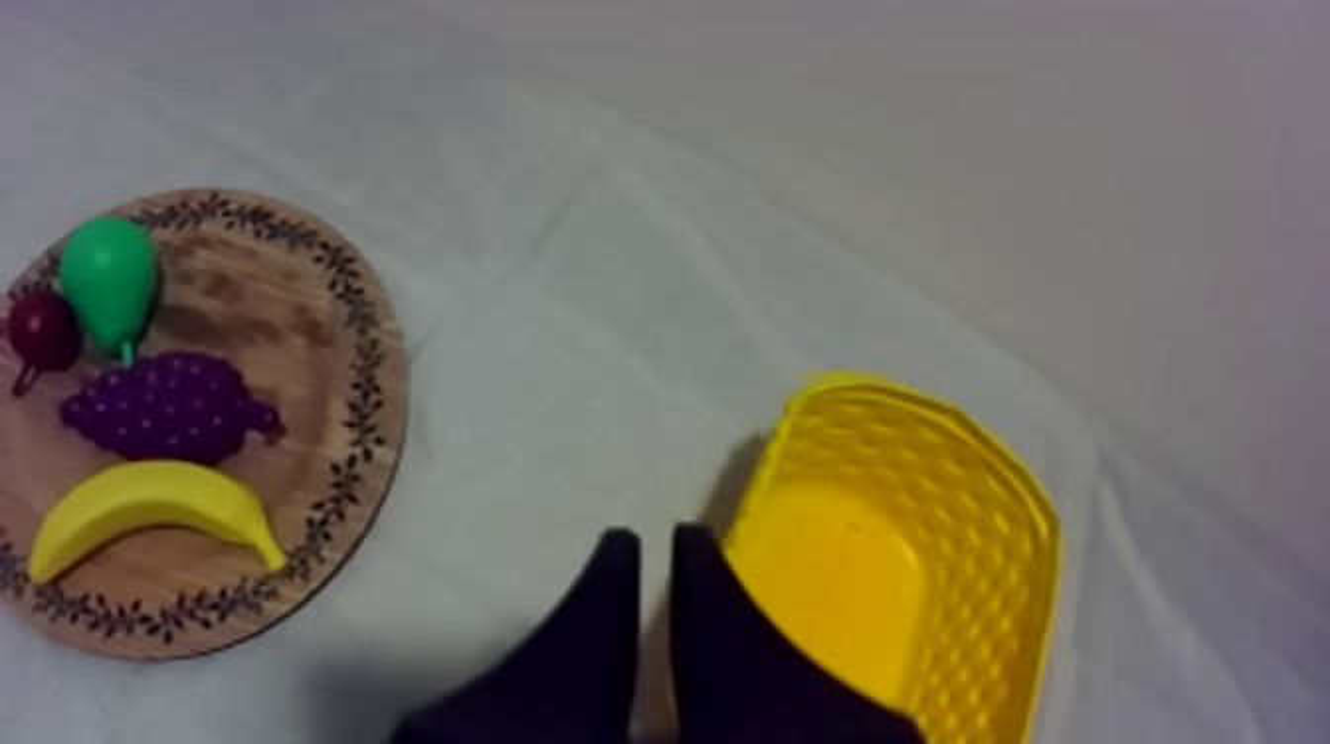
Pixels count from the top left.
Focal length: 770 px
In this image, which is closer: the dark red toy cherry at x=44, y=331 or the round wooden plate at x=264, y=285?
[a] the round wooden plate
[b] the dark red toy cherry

b

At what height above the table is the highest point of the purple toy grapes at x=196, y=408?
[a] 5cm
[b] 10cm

a

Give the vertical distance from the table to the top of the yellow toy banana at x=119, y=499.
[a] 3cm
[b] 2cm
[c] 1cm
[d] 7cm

a

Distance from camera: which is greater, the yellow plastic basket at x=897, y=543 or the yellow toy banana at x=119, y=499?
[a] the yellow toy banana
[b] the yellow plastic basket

b

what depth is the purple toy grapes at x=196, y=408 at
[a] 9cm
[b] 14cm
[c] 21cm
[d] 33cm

d

